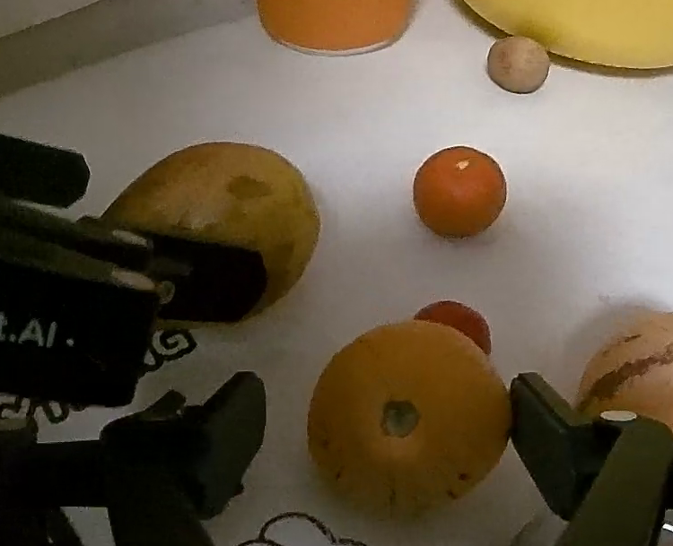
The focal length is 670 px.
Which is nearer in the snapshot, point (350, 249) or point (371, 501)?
point (371, 501)

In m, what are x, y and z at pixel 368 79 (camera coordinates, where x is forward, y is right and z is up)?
(0.302, 0.014, 0.089)

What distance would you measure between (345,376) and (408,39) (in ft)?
0.757

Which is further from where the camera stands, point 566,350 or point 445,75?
point 445,75

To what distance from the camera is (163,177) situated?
175 millimetres

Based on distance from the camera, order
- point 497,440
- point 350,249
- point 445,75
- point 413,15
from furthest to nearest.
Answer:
point 413,15
point 445,75
point 350,249
point 497,440

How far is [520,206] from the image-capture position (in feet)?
0.815

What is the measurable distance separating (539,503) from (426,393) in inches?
2.16

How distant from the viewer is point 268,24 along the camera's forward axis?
315 millimetres

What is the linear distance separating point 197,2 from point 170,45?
0.028 meters

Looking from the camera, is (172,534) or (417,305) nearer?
(172,534)

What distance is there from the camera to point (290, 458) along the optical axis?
176mm

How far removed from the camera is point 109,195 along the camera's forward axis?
0.241 metres

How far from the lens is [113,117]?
273 millimetres

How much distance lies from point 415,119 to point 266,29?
0.097 metres

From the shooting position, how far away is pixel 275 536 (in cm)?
16.0

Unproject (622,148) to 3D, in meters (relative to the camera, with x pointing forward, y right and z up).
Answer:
(0.277, 0.127, 0.055)

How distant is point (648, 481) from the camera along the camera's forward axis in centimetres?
7.5

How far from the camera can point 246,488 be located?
0.169 metres

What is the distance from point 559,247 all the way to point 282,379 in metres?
0.112

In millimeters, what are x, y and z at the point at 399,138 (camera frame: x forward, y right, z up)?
(273, 26, 55)

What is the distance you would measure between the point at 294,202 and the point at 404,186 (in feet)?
0.263

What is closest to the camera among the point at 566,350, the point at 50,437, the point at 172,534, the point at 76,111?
the point at 172,534
